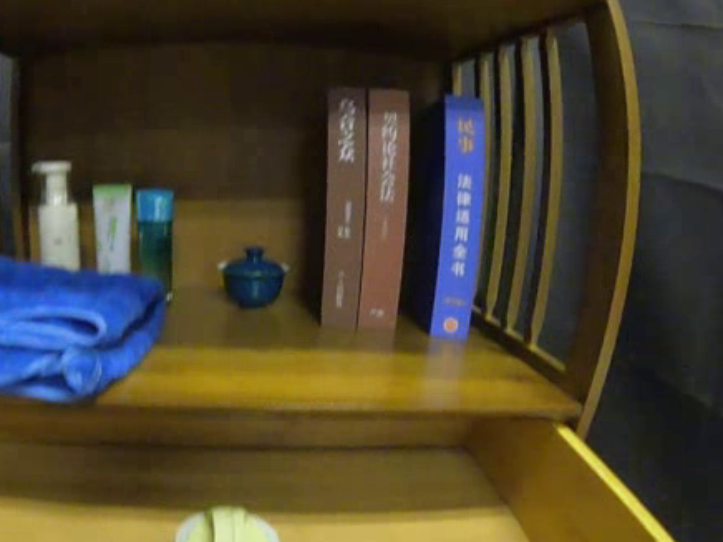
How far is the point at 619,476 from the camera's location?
902mm

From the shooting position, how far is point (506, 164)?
1.795 ft

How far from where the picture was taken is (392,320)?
1.779 ft

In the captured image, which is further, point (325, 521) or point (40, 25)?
point (40, 25)

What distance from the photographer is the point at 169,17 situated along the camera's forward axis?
1.630ft

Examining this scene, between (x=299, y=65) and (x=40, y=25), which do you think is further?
(x=299, y=65)

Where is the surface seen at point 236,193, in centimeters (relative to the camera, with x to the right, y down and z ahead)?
(-14.4, -11.1, 64.0)

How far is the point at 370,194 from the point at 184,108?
269 mm

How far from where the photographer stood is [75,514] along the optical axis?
12.84 inches

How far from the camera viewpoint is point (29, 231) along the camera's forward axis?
558mm

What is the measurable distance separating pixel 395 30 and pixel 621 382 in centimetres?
77.4

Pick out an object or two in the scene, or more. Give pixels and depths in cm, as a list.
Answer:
- teal bottle (155, 232): 52.7 cm
- countertop (304, 373): 39.7 cm
- folded blue towel (22, 329): 31.5 cm
- pump bottle (57, 216): 49.8 cm
- small blue lidded pot (252, 277): 54.7 cm

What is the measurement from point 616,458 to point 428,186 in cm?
74.0

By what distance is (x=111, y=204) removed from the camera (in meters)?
0.526

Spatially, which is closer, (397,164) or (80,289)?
(80,289)

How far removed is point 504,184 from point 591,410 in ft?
0.902

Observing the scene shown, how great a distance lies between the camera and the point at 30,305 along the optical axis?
338 mm

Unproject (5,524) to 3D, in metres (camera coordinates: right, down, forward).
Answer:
(-0.260, 0.208, 0.295)
